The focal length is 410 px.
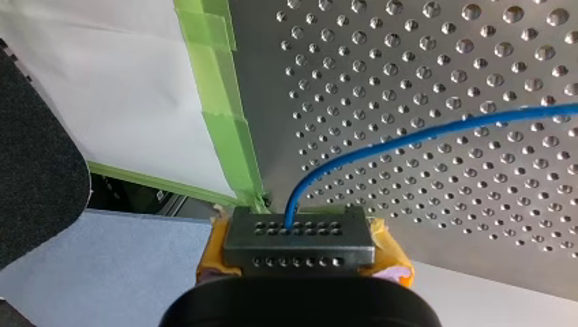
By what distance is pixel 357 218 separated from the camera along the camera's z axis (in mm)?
122

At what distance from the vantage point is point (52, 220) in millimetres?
494

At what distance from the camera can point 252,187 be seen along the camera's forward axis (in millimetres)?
415

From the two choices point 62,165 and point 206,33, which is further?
point 62,165

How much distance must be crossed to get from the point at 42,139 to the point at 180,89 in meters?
0.231

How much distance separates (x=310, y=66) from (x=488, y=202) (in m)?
0.170

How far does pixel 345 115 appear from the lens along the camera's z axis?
0.301 meters

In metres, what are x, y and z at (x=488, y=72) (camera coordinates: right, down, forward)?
(0.114, -0.059, 0.237)

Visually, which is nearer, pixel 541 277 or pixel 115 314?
pixel 541 277

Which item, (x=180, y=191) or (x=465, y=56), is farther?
(x=180, y=191)

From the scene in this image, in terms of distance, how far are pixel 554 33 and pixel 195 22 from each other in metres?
0.219

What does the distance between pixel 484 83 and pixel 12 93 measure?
472mm

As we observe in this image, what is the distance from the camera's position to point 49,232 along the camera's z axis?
49.8 cm

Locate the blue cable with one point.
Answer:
(421, 136)

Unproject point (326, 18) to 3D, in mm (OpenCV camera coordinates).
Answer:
(22, -95, 249)

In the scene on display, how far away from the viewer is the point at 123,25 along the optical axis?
324mm

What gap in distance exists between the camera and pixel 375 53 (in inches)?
10.17

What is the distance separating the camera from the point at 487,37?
0.223 m
